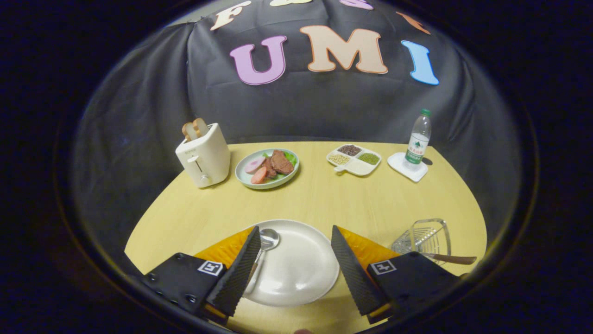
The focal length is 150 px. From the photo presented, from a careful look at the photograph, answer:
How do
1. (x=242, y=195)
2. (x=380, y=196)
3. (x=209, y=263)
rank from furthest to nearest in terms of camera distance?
(x=242, y=195), (x=380, y=196), (x=209, y=263)

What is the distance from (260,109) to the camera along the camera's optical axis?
67.0 cm

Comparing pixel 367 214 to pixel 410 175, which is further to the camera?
pixel 410 175

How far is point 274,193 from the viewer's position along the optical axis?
15.78 inches

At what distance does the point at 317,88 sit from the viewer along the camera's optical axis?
1.831 feet

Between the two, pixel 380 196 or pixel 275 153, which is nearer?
pixel 380 196

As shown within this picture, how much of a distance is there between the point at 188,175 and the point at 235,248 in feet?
1.959

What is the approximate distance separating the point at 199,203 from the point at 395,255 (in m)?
0.485

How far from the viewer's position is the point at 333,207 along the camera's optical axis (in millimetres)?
342

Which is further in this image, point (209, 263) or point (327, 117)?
point (327, 117)

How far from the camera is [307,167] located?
0.488m

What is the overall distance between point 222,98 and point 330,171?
70.9cm

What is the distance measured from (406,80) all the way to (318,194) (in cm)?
68.9

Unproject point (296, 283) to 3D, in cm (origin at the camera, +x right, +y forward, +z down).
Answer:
(-0.5, 19.4, 21.7)

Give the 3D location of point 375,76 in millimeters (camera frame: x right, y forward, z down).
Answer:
(328, 457, -471)

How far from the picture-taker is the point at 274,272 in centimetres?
21.4

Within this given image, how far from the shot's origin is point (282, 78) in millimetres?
549

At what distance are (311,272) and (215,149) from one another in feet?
1.484

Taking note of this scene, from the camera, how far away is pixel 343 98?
56.5 centimetres

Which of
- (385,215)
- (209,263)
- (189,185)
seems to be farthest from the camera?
(189,185)

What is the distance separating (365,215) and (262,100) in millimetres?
686

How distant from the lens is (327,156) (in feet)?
1.668

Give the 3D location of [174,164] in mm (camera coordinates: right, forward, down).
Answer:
(-842, 773, -66)
